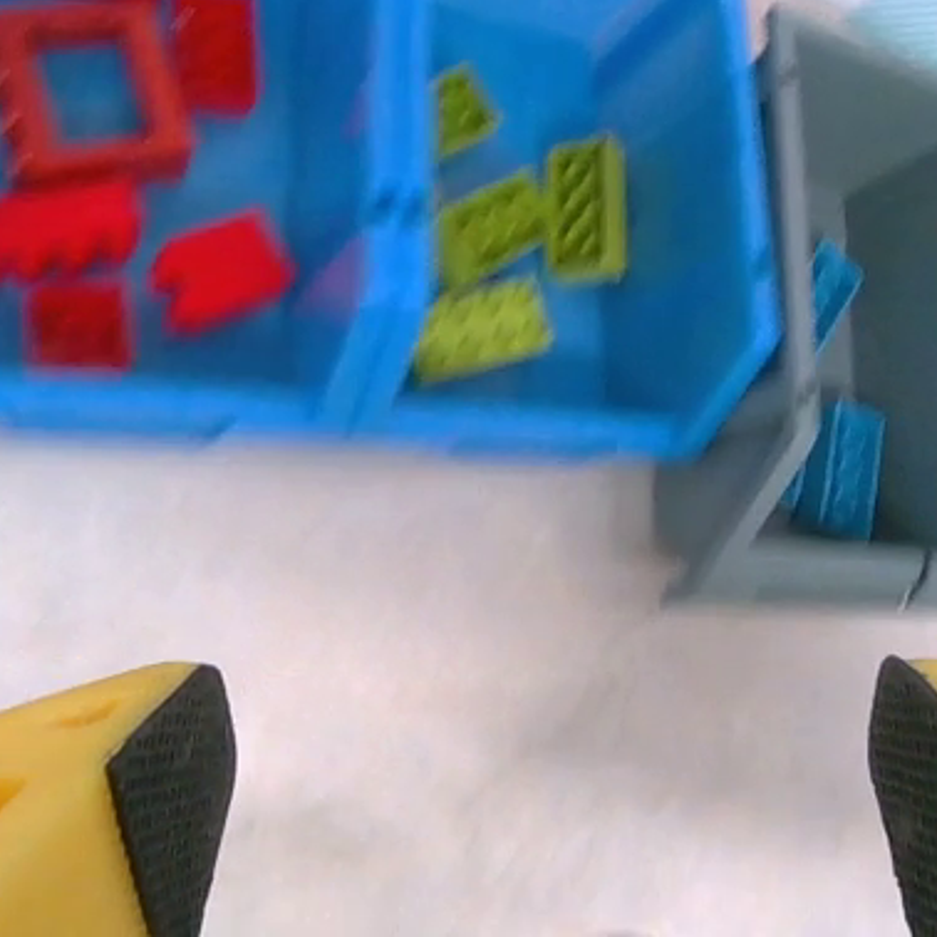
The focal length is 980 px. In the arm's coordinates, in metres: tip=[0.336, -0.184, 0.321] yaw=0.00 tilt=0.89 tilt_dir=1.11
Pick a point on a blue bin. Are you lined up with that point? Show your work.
Blue bin: at (534, 422)
Where the gripper would land, going straight down: (140, 677)
Offset right in the picture ≈ 0.125 m
Offset up in the picture ≈ 0.093 m
Picture right, in the arm's axes = (cos(yaw), sin(yaw)) = (cos(0.00), sin(0.00)) = (1.000, 0.000)
Picture up, in the arm's axes = (-sin(yaw), cos(yaw)) = (0.000, 1.000)
Move = offset right · picture right + offset up · picture up = 0.125 · (1.000, 0.000) + 0.093 · (0.000, 1.000) = (0.125, 0.093) m
Goal = tip + move = (0.336, -0.184) + (0.125, 0.093) = (0.461, -0.091) m
Length of the move = √(0.125² + 0.093²) = 0.156 m
Lined up (within 0.02 m)? 0.156 ≥ 0.02, so no
